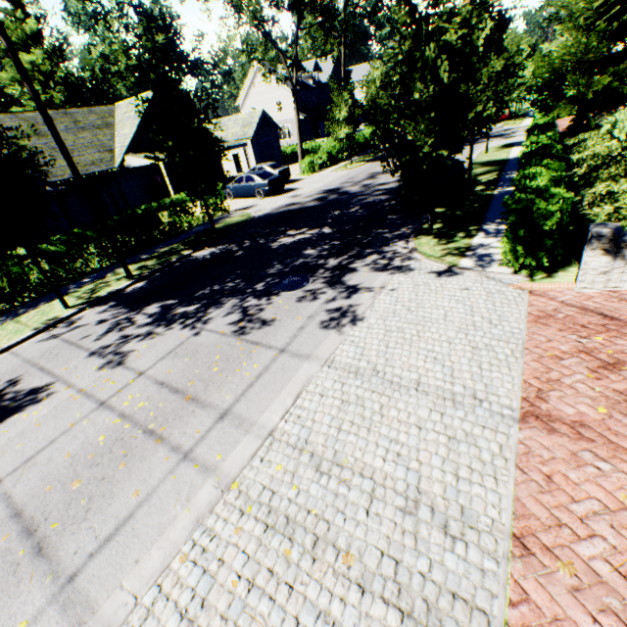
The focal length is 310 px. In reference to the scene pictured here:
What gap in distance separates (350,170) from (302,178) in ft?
13.1

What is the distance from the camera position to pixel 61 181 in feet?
66.2

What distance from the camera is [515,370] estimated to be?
5293 millimetres

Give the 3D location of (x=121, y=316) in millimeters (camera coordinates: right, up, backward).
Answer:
(-5895, -106, -9648)

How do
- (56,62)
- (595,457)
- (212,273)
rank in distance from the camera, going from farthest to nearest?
(56,62) → (212,273) → (595,457)

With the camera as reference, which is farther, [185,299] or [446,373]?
[185,299]

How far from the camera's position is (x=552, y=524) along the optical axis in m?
3.38

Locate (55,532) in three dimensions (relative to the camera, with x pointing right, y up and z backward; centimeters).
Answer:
(-351, -298, -426)

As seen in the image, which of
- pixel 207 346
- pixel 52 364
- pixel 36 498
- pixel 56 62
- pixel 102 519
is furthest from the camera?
pixel 56 62

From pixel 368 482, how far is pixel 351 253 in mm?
7971

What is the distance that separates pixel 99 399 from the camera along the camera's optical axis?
6.49m

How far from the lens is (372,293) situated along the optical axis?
27.0 feet

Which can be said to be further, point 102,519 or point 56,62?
point 56,62

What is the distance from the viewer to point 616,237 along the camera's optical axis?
19.1 ft

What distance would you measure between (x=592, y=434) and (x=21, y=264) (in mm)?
16671

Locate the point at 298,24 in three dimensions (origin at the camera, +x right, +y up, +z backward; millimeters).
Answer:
(-1067, 20344, -22031)

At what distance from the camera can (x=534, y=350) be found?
5.58 m

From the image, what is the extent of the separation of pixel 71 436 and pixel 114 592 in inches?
126

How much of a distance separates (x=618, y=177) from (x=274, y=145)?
3397cm

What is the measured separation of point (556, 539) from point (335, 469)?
2.46 meters

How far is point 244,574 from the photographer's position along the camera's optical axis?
347 centimetres

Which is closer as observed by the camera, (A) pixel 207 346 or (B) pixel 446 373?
(B) pixel 446 373

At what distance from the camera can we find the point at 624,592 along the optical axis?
2.81 meters
